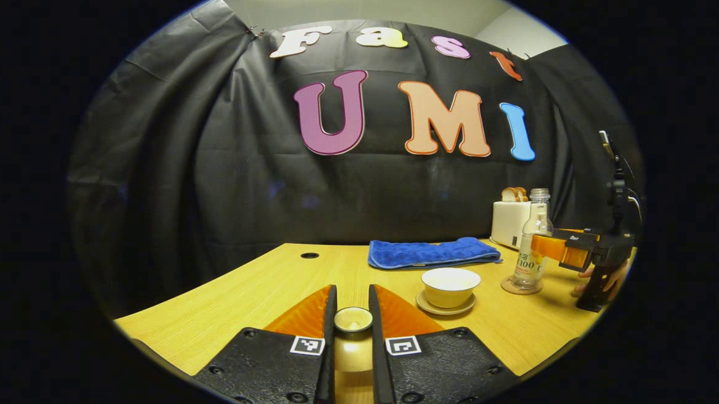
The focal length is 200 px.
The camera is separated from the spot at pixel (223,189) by 53.7 cm.
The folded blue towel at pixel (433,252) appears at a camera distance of 42.6 cm.
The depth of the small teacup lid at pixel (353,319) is 10.2 cm.
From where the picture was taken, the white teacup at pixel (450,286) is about 21.9 cm away.
